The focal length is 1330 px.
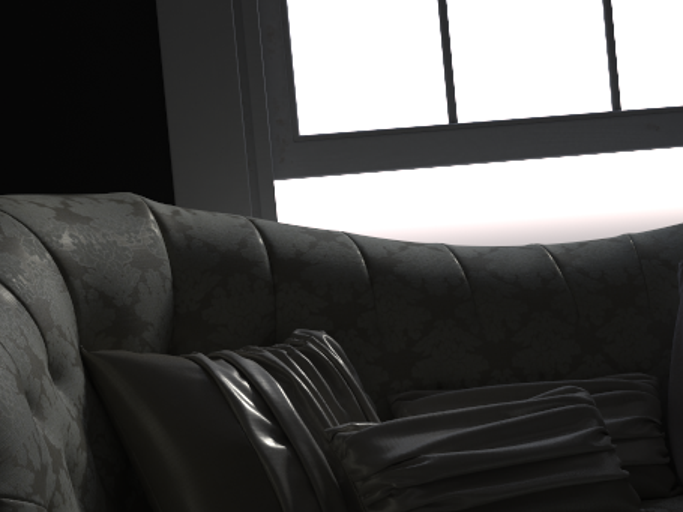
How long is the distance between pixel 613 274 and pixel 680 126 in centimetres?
77

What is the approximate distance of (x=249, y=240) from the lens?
267 cm

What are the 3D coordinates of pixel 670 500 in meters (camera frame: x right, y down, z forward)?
(0.61, 0.45, 2.43)

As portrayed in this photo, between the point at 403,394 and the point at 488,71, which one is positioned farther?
the point at 488,71

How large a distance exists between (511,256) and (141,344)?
846mm

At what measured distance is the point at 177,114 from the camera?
3.19 meters

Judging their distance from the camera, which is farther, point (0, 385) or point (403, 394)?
point (403, 394)

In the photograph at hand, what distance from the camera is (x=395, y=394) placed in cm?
259

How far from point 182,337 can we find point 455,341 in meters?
0.54

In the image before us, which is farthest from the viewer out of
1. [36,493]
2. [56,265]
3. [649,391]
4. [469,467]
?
[649,391]

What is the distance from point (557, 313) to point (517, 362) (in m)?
0.14

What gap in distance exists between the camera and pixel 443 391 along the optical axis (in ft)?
8.55

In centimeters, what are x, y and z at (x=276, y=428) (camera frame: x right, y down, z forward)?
(-11, 29, 225)

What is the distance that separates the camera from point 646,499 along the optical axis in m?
2.48

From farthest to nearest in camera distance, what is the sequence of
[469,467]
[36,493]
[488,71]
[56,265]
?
[488,71], [56,265], [469,467], [36,493]

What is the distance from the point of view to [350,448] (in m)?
2.18

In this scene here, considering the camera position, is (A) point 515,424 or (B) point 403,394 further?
(B) point 403,394

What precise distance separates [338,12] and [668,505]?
5.06 feet

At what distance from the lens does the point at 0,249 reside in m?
2.17

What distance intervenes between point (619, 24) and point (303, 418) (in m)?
1.61

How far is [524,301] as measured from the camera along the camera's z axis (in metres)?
2.72

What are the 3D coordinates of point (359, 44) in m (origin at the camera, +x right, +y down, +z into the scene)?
(0.05, -0.53, 3.35)

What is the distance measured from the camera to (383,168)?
3.32 meters
